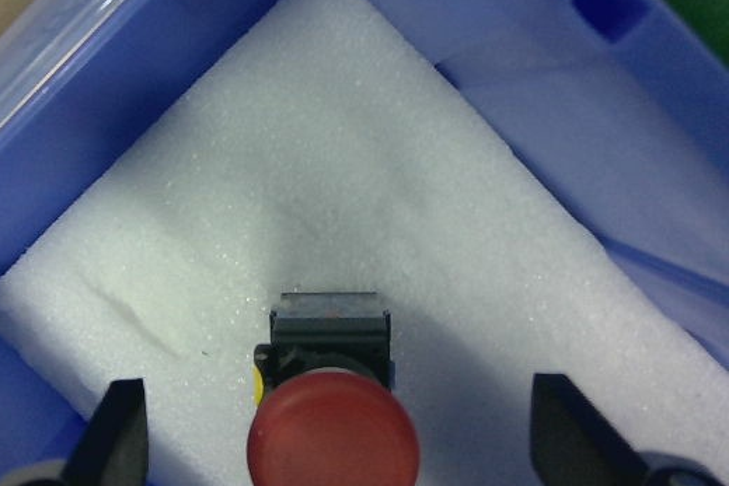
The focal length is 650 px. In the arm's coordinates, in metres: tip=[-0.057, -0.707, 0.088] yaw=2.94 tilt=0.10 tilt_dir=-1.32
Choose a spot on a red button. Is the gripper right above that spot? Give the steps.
Red button: at (331, 434)
Spot straight below the gripper: (334, 396)
Error right in the image: about -0.002 m
Error up in the image: about -0.001 m
Image right, in the arm's axes = (cos(yaw), sin(yaw)) = (cos(2.94), sin(2.94)) = (-0.980, 0.200)
Image up, in the arm's axes = (-sin(yaw), cos(yaw)) = (-0.200, -0.980)
Move = error right * image right + error up * image up = -0.002 * (-0.980, 0.200) + (-0.001) * (-0.200, -0.980) = (0.002, 0.001) m
Goal = tip + move = (-0.057, -0.707) + (0.002, 0.001) = (-0.055, -0.706) m
Distance to move = sqrt(0.002^2 + 0.001^2) = 0.002 m
Lined up (within 0.02 m)? 0.002 < 0.02, so yes
